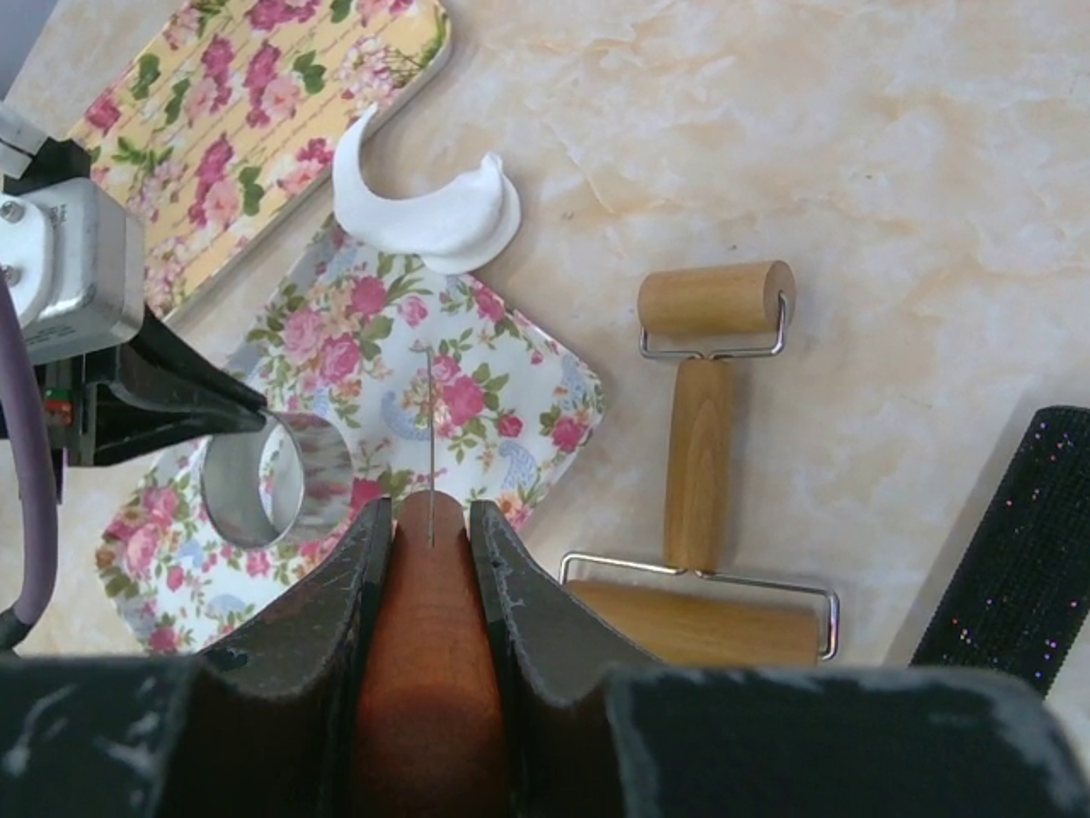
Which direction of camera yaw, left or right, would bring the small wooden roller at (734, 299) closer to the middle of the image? Right.
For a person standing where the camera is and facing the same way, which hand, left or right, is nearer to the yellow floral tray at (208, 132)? Left.
